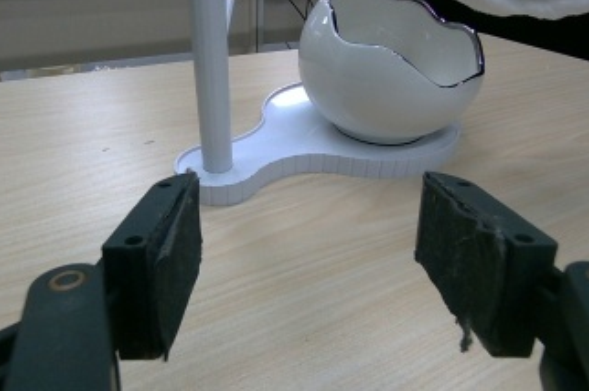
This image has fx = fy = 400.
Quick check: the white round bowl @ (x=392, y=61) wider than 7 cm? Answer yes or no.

Yes.

